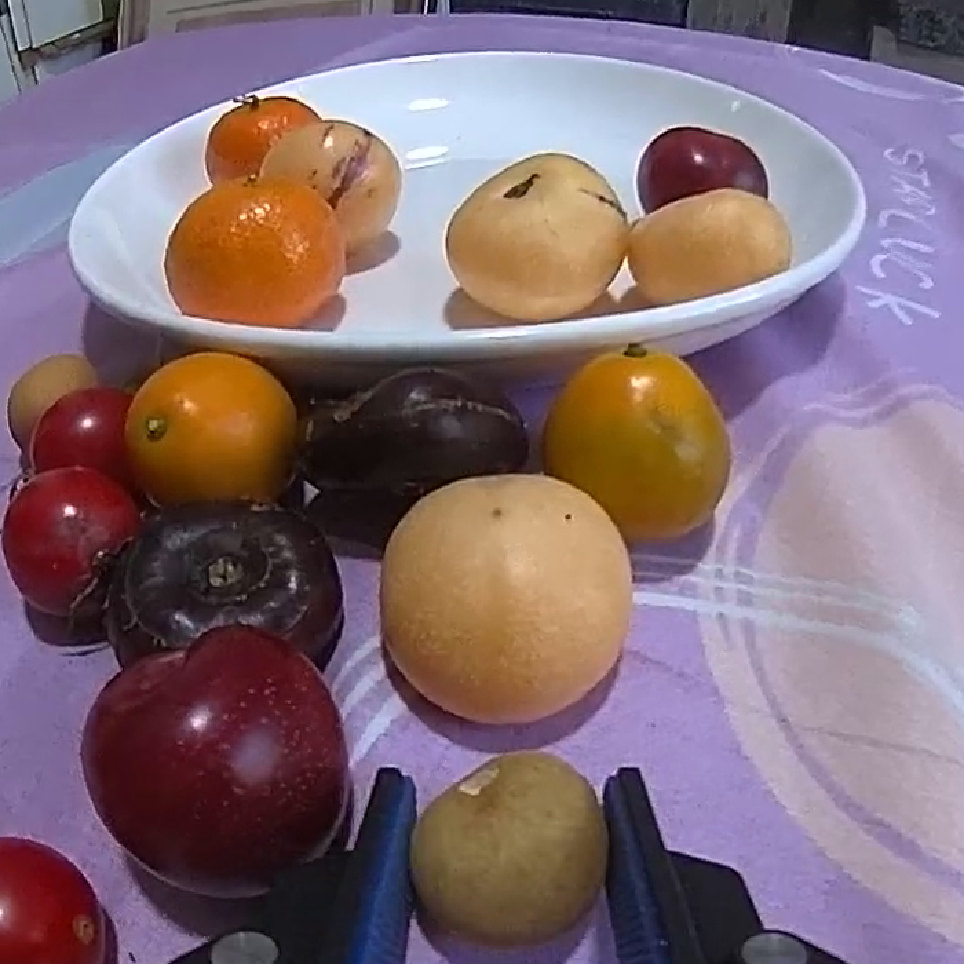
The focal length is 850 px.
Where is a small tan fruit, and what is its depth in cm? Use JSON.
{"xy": [508, 849], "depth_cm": 11.3}
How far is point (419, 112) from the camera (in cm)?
32.8
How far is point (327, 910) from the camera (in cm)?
8.8
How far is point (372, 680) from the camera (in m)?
0.15
